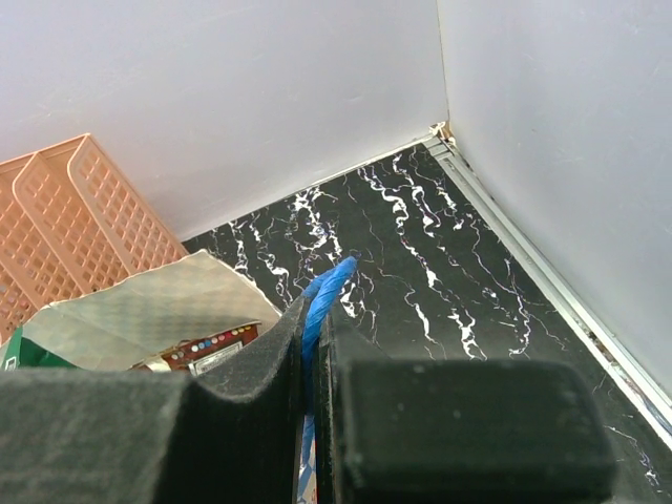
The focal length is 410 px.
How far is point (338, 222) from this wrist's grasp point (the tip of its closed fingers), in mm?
546

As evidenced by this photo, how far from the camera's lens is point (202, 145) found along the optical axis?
701 mm

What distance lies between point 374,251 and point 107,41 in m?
0.483

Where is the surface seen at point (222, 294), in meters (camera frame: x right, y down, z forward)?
(-0.089, 0.030, 0.319)

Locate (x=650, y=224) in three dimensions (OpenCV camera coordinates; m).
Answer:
(0.268, -0.027, 0.349)

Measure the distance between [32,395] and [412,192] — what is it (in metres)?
0.681

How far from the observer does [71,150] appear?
543 mm

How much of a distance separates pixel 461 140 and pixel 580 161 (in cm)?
35.4

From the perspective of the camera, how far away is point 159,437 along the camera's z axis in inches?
1.33

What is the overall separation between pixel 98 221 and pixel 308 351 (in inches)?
19.56

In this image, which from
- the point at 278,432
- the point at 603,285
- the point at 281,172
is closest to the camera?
the point at 278,432

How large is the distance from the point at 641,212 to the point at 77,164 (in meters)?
0.603

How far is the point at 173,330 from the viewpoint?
334mm

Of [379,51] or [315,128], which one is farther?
[315,128]

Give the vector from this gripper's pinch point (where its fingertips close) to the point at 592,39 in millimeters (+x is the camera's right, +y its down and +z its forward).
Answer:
(220, -196, 188)

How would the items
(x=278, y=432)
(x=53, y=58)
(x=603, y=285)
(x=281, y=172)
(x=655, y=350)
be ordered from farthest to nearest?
(x=281, y=172) > (x=53, y=58) > (x=603, y=285) > (x=655, y=350) > (x=278, y=432)

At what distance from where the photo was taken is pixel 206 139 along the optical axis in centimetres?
69.7

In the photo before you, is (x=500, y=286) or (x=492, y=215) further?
(x=492, y=215)

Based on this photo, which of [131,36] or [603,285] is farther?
[131,36]

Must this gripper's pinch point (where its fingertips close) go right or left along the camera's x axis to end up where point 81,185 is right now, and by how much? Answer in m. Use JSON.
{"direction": "left", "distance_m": 0.301}

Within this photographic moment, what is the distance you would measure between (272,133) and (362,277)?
311 millimetres

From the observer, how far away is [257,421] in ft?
0.193

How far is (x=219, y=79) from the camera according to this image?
0.642 meters

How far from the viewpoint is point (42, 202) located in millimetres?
532

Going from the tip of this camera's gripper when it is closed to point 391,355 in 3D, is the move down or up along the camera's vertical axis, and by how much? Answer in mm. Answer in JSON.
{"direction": "down", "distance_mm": 105}

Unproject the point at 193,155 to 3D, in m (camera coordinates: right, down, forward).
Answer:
(-0.247, -0.173, 0.709)

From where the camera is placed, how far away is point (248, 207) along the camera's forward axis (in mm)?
784
